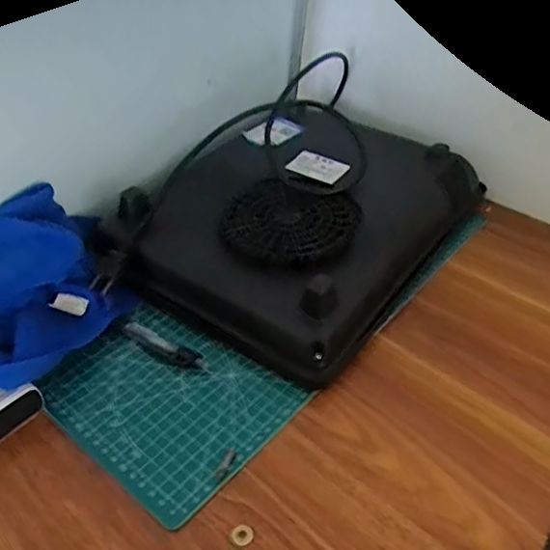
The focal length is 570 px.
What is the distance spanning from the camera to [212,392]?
1.399 feet

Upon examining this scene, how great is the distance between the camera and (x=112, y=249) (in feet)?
1.60

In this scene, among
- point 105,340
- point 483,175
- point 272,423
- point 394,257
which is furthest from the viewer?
point 483,175

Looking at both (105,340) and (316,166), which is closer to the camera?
(105,340)

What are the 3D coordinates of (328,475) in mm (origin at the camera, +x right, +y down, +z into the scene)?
(36, 133, 377)

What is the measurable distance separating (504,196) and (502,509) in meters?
0.41

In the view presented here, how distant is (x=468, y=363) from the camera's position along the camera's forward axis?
44.2 cm

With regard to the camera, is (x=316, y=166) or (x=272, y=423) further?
(x=316, y=166)

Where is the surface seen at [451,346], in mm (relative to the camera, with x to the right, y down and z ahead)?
(141, 57, 454)

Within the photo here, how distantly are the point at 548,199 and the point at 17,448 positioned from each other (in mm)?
601

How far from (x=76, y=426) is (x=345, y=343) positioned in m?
0.21

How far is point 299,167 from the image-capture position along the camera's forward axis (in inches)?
22.56

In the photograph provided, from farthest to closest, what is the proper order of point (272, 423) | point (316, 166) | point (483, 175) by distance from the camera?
1. point (483, 175)
2. point (316, 166)
3. point (272, 423)

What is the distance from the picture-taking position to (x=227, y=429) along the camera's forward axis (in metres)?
0.40

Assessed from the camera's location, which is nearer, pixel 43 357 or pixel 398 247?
pixel 43 357

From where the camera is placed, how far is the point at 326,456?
0.39 m

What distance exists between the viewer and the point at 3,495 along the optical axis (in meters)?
0.37

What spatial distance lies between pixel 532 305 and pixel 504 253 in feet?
0.26

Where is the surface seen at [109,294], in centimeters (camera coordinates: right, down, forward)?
(-13.8, 1.7, 47.4)

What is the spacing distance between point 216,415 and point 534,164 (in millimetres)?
506

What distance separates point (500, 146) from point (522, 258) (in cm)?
19.9

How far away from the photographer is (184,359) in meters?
0.45

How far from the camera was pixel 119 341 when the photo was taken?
465mm
